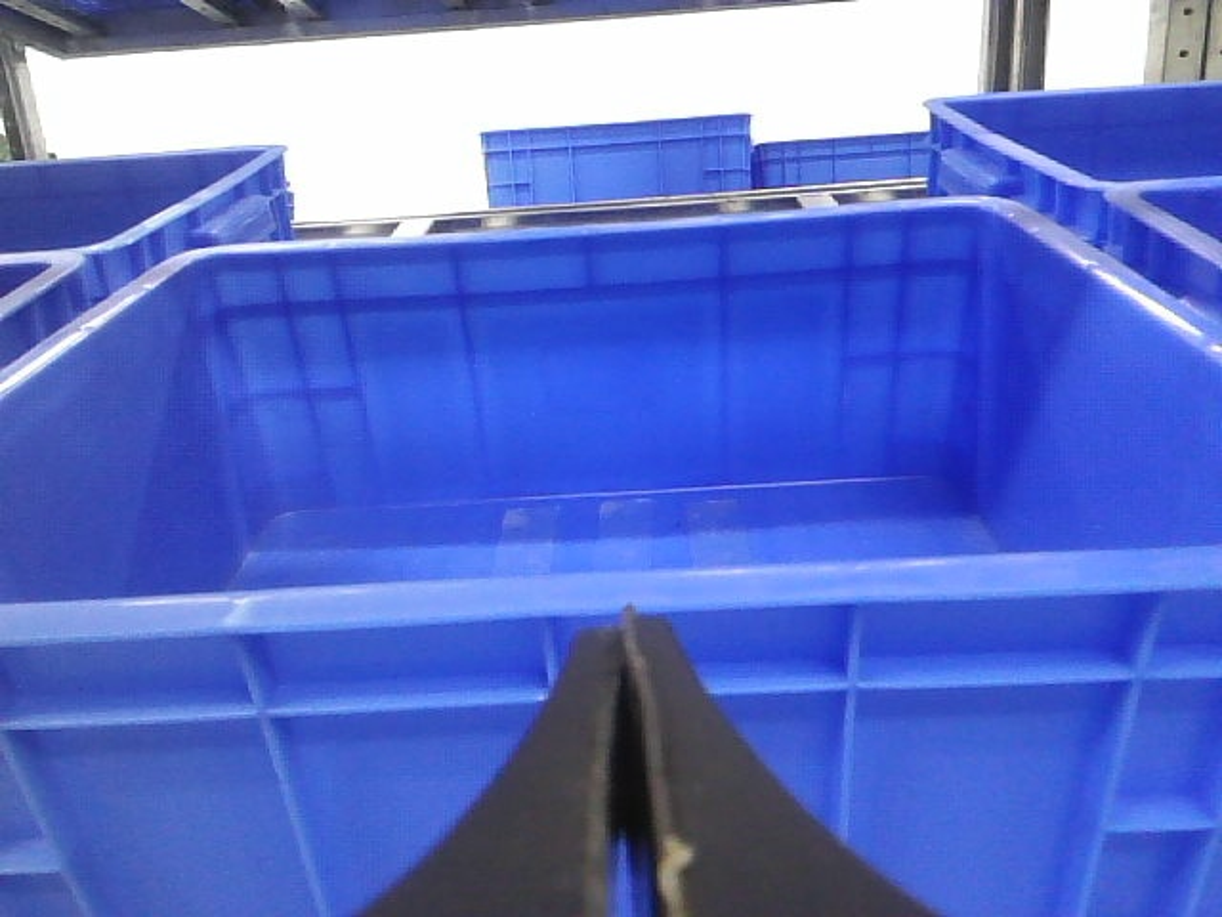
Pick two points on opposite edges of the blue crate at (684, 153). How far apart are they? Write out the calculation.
Actual size ≈ 40.4 cm
Edge pixels: (486, 170), (748, 151)
Size in the image = √((748 - 486)² + (170 - 151)²) = 263 px
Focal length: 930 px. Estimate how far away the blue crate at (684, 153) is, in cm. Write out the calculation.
Distance from the camera = focal length · actual size / size in the image = 930 · 40.4 / 263 = 142.9 cm
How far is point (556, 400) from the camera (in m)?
0.514
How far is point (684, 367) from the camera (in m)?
0.505
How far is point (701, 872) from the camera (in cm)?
6.6
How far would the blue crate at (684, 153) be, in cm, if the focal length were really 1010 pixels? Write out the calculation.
Distance from the camera = focal length · actual size / size in the image = 1010 · 40.4 / 263 = 155.1 cm
